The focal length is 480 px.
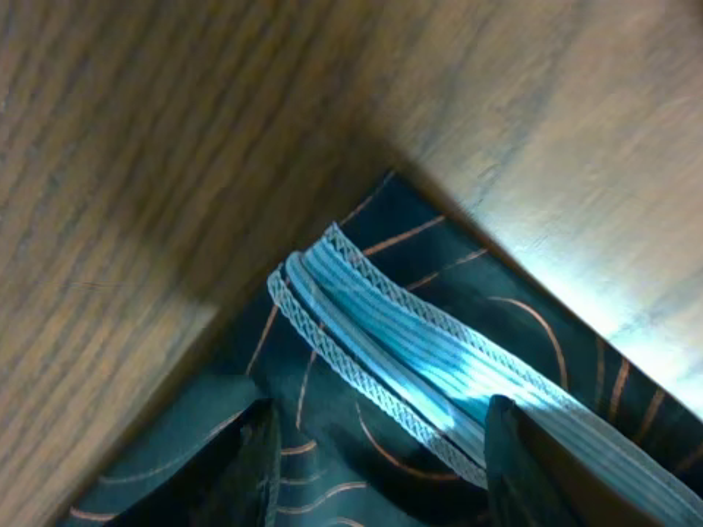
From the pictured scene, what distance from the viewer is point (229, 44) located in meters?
0.094

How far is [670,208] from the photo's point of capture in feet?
0.342

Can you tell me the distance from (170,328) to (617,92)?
0.371 ft

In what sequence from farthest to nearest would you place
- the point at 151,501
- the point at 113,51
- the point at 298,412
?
the point at 298,412 → the point at 113,51 → the point at 151,501

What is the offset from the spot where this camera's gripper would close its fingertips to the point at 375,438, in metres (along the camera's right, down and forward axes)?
(0.001, 0.009, 0.023)

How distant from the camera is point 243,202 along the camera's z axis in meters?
0.105

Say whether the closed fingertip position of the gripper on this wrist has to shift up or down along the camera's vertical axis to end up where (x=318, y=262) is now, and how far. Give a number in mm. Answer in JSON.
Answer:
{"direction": "up", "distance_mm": 35}

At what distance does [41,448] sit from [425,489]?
0.101 m

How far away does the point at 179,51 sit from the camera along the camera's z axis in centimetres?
9.4

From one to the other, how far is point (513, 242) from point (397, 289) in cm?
2.9

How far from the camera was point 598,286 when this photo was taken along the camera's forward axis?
111mm

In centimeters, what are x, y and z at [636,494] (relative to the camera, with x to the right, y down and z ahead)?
(7.4, 6.0, 11.8)

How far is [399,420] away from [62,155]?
0.095m

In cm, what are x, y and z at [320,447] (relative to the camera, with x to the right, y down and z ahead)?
(-0.8, 4.7, 12.1)

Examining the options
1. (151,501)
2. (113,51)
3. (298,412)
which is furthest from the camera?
(298,412)

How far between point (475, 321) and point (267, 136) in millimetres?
62

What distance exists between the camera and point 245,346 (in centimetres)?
11.4

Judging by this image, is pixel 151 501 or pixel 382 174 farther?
pixel 382 174

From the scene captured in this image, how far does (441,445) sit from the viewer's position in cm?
11.6

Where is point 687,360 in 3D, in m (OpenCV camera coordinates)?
(0.088, 0.025, 0.118)

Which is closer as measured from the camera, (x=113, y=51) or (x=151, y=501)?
(x=151, y=501)

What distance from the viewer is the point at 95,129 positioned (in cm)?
10.0

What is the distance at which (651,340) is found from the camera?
116 mm

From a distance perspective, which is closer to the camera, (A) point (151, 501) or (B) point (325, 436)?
(A) point (151, 501)

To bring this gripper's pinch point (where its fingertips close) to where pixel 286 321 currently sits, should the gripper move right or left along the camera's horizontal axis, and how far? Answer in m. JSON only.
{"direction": "left", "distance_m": 0.020}

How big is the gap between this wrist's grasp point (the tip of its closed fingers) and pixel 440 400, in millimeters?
23

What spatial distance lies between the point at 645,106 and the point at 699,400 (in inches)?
3.21
